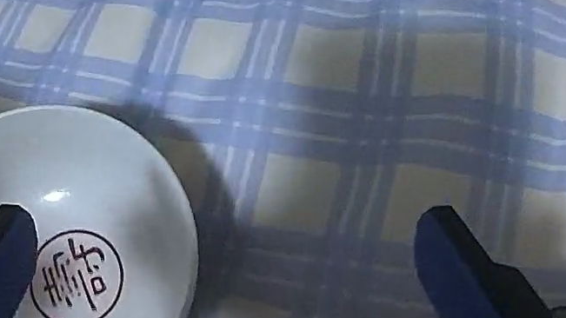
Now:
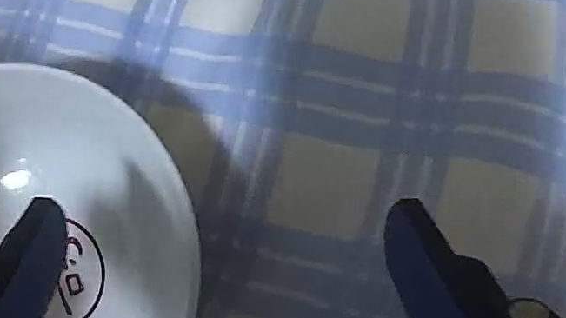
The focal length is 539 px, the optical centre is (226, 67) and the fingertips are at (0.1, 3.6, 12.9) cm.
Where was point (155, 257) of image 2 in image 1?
[164, 256]
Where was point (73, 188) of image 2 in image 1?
[98, 207]
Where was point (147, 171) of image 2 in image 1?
[158, 190]
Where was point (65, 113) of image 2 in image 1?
[90, 145]
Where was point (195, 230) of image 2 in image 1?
[195, 236]
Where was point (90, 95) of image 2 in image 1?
[112, 130]
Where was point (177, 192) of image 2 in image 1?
[182, 206]
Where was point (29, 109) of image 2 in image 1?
[59, 144]
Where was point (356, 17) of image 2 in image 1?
[320, 59]
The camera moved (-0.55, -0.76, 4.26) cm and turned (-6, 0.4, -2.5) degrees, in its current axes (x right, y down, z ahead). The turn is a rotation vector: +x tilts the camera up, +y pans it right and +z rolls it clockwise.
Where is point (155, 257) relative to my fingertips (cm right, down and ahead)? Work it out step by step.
Match in image 1: (164, 256)
Lens distortion: small
With the camera's turn undone = (164, 256) rotated by (6, -0.4, 2.5) degrees = (155, 192)
Disparity in y = 192 - 257 = -65 px
Pixels from centre = 192 - 67 = 125 px
Depth = (focal length × move down - pixels from centre × move ahead) / disparity = (539 × (-0.76) - 125 × 4.26) / (-65) = (-409.64 - 532.5) / (-65) = -942.14 / (-65) = 14.5 cm
Right of the camera ≈ -2.0 cm
Down from the camera ≈ 5.4 cm
Offset = (right, down, depth) - fingertips = (-2.0, 5.4, 14.5) - (0.1, 3.6, 12.9) = (-2.1, 1.8, 1.6) cm
Between the fingers? no
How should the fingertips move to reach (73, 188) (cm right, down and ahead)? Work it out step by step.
Match in image 1: (98, 207)
Lens distortion: small
With the camera's turn undone = (98, 207) rotated by (6, -0.4, 2.5) degrees = (92, 143)
Disparity in y = 143 - 188 = -45 px
Pixels from centre = 143 - 67 = 76 px
Depth = (focal length × move down - pixels from centre × move ahead) / disparity = (539 × (-0.76) - 76 × 4.26) / (-45) = (-409.64 - 323.76) / (-45) = -733.4 / (-45) = 16.3 cm
Right of the camera ≈ -4.9 cm
Down from the camera ≈ 3.9 cm
Offset = (right, down, depth) - fingertips = (-4.9, 3.9, 16.3) - (0.1, 3.6, 12.9) = (-5.0, 0.3, 3.4) cm
Between the fingers? no
